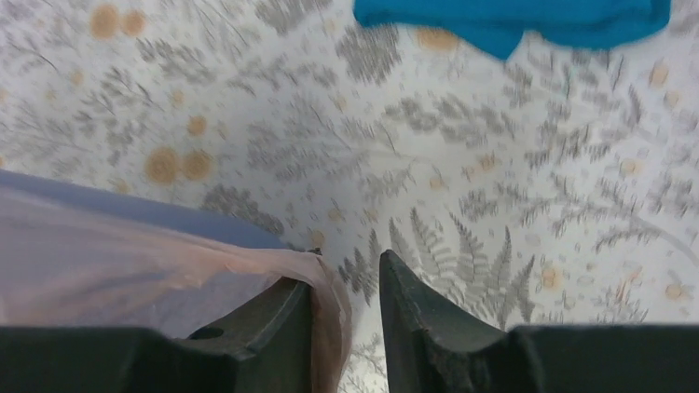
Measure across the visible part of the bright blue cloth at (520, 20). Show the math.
Physical size ≈ 22.3 cm
Opposite edges: (358, 20), (668, 20)
Size in the image = 668 − 358 = 310 px
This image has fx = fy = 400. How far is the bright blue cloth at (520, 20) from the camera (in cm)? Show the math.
Depth = focal length × physical size ÷ size in the image = 400 × 22.3 ÷ 310 = 28.8 cm
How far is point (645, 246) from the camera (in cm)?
27.7
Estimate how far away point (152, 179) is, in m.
0.395
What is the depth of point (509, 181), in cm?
30.4
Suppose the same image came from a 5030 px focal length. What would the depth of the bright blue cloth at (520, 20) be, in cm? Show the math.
Depth = focal length × physical size ÷ size in the image = 5030 × 22.3 ÷ 310 = 361.8 cm
